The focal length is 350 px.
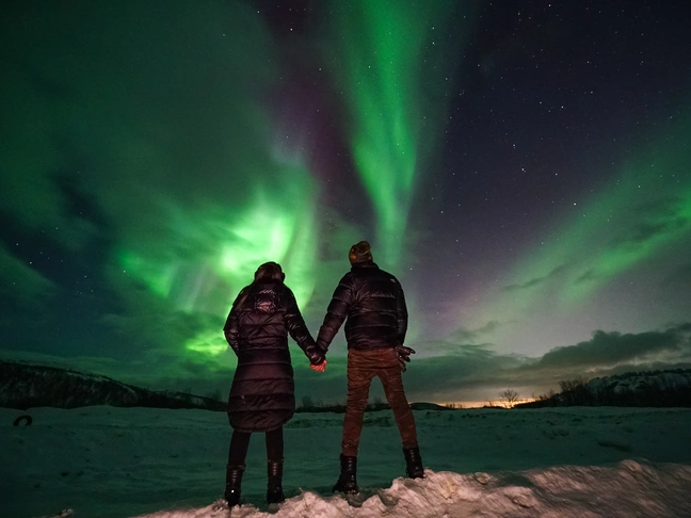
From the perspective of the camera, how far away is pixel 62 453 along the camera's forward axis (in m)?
7.38

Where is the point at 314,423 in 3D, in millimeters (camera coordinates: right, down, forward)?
(-1182, 6264, 13224)

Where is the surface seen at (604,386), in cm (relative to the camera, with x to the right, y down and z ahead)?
(1261, 633, 1714)

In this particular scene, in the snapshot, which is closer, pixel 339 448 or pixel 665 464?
pixel 665 464

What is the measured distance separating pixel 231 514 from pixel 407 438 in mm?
1693

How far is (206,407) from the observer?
2010 cm

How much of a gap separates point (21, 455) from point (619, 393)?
2116 cm

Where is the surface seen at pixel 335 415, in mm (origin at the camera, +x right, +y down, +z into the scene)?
(-459, 7124, 15847)

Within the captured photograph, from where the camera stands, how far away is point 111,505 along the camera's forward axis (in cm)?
431

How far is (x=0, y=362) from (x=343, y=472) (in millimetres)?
23681

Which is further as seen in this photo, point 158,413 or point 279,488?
point 158,413

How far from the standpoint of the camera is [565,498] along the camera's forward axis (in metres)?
2.62

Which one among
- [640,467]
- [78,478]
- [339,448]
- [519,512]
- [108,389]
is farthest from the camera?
[108,389]

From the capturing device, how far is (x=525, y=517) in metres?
2.37

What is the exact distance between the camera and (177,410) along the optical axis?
1415 centimetres

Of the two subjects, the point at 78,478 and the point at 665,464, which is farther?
the point at 78,478

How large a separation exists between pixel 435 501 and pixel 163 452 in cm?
862

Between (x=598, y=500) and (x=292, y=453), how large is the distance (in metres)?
8.61

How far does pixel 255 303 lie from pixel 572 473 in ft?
10.7

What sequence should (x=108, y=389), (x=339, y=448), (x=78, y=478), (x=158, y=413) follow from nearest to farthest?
1. (x=78, y=478)
2. (x=339, y=448)
3. (x=158, y=413)
4. (x=108, y=389)

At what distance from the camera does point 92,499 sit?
4.68 m

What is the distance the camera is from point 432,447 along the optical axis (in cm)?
952

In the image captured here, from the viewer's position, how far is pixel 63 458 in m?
7.21
